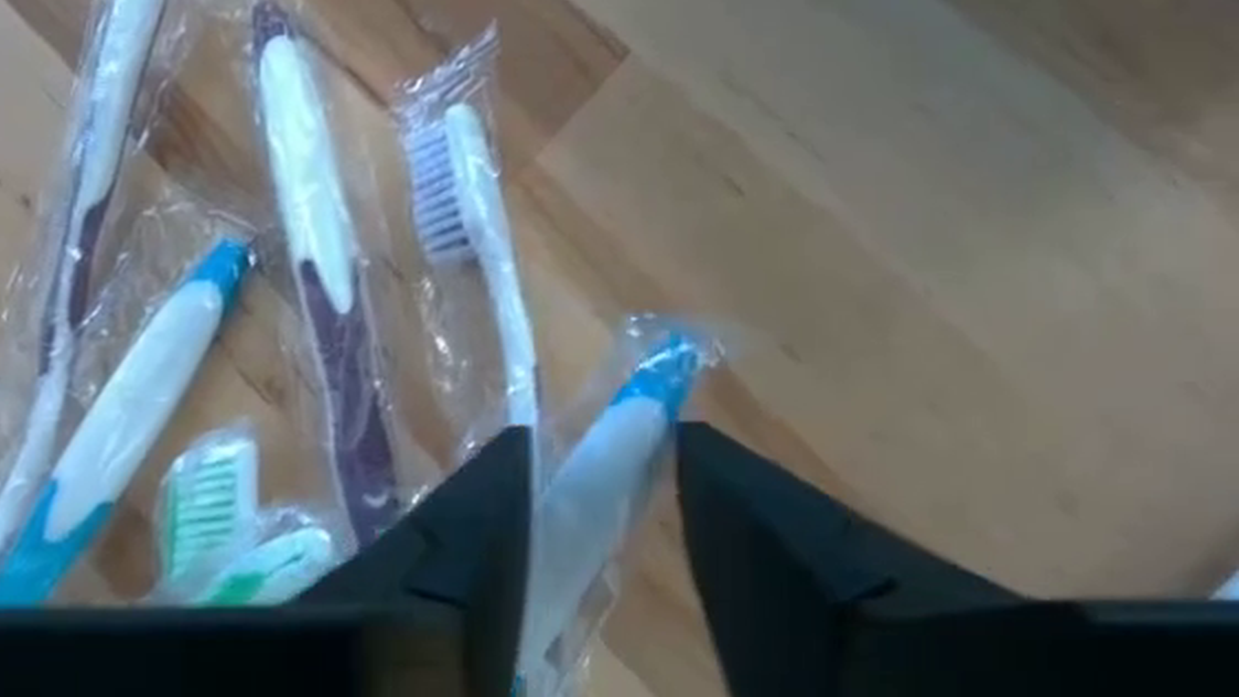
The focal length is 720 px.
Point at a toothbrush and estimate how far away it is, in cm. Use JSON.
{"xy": [124, 422], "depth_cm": 14.2}
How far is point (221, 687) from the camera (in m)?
0.035
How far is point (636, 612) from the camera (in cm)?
12.5
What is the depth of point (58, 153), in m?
0.164
